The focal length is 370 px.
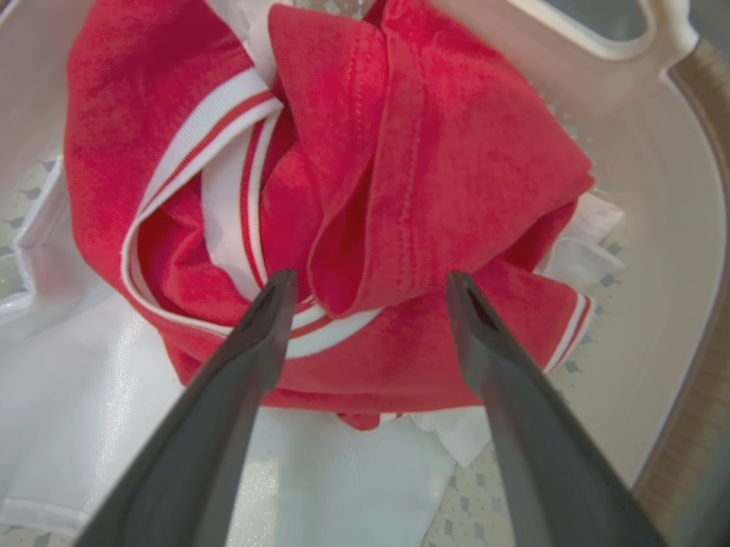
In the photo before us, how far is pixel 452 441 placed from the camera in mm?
182

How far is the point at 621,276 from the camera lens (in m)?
0.139

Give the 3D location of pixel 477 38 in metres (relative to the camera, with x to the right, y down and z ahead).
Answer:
(0.041, -0.084, 0.129)

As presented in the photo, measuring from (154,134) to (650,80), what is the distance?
0.161 m

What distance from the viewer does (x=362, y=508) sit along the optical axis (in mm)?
183

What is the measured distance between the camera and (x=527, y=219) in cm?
11.6

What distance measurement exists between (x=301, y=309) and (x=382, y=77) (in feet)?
0.260

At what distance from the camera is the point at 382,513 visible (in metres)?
0.184

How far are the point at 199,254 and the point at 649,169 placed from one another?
0.533ft

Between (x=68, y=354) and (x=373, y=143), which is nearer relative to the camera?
(x=373, y=143)

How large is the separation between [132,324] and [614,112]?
221mm

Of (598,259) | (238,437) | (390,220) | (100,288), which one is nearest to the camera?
(238,437)

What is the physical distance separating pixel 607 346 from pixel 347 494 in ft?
0.448

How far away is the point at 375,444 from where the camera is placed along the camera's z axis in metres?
0.189

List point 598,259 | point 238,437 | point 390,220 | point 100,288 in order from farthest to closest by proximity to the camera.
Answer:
point 100,288, point 598,259, point 390,220, point 238,437

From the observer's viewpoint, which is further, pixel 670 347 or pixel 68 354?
pixel 68 354

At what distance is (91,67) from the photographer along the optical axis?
0.106 m

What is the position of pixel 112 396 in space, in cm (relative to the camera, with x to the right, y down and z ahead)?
(-12.2, 6.0, 17.6)

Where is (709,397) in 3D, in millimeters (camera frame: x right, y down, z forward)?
(96, 35, 101)

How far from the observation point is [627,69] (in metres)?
0.111

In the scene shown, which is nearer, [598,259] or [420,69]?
[420,69]

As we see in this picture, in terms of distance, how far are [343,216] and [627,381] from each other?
4.35 inches

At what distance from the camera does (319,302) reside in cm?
11.9
